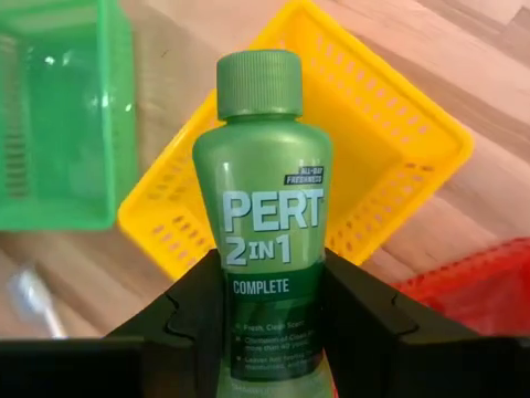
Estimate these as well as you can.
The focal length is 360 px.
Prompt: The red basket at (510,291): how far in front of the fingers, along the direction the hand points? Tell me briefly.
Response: Something like 0.081 metres.

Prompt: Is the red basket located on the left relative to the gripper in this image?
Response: No

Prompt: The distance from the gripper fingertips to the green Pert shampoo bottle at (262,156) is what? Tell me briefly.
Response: I estimate 0.040 metres.

